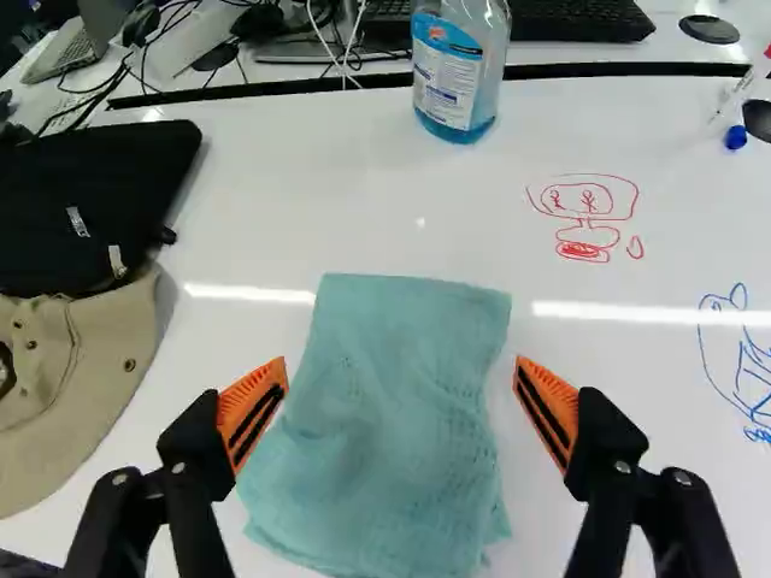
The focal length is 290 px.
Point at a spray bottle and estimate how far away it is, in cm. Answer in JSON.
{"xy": [459, 71], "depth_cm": 29.5}
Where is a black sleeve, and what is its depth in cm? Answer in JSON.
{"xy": [96, 205], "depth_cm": 31.6}
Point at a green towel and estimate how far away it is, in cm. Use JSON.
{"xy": [386, 428], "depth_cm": 21.3}
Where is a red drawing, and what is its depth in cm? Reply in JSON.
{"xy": [586, 213], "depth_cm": 30.6}
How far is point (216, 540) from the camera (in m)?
0.083
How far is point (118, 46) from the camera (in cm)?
50.6
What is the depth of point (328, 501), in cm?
20.1
